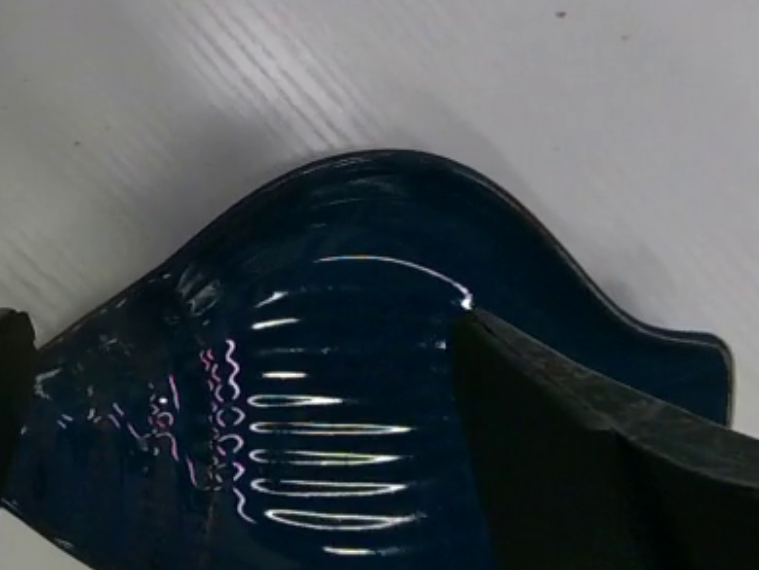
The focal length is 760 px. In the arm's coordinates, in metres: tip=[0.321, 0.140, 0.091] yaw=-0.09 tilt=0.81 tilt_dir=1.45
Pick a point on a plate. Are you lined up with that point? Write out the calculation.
Plate: pixel (343, 407)
Going straight down, the gripper lands at: (243, 284)
Offset right in the picture ≈ 0.027 m
Offset up in the picture ≈ -0.037 m
Picture right, in the arm's axes = (cos(yaw), sin(yaw)) = (cos(-0.09), sin(-0.09)) = (0.996, -0.090)
Picture up, in the arm's axes = (-sin(yaw), cos(yaw)) = (0.090, 0.996)
Move = offset right × picture right + offset up × picture up = 0.027 × (0.996, -0.090) + (-0.037) × (0.090, 0.996) = (0.024, -0.039) m
New position = tip + move = (0.321, 0.140) + (0.024, -0.039) = (0.345, 0.101) m
Distance to move = √(0.024² + (-0.039)²) = 0.046 m
Lined up (within 0.02 m)? 0.046 ≥ 0.02, so no
